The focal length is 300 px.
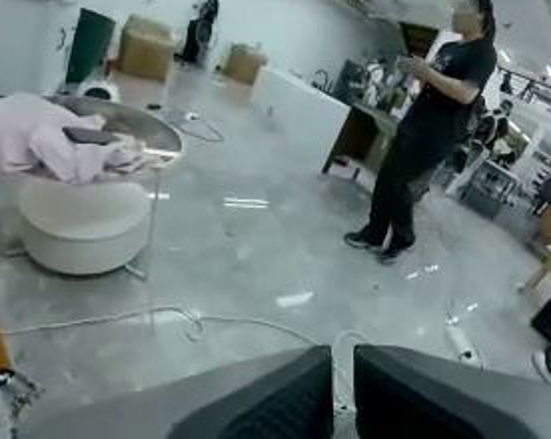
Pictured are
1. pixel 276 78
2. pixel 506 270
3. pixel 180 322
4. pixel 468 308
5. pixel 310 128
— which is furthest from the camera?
pixel 276 78

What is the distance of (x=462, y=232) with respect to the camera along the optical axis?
264.1 cm

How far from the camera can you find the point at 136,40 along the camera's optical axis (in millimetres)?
3026

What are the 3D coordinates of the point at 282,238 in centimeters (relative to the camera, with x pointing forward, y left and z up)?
(155.1, -3.4, -9.8)

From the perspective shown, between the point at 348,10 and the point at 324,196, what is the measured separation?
16.349 feet

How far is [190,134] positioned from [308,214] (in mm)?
1166

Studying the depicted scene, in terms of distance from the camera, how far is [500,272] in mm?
2145

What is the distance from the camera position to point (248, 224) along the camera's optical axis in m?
1.553

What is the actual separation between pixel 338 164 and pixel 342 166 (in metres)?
0.046

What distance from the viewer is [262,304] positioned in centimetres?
112.3

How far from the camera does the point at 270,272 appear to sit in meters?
1.291

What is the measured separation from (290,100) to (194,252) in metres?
2.684

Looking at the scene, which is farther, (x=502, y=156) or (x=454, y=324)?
(x=502, y=156)

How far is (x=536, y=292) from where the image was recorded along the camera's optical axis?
6.681 feet

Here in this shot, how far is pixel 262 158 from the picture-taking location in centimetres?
242.4

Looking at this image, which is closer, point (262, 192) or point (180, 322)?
point (180, 322)

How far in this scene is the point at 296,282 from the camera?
4.225 ft

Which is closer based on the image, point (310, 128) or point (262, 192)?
point (262, 192)

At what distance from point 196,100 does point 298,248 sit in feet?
7.906

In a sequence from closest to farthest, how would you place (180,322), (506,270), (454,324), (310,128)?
(180,322) < (454,324) < (506,270) < (310,128)

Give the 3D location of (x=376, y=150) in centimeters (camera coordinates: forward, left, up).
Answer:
(245.2, -86.2, 60.2)

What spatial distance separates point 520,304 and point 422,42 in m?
4.998

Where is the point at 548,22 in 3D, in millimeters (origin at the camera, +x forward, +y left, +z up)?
(2304, -3272, 2476)
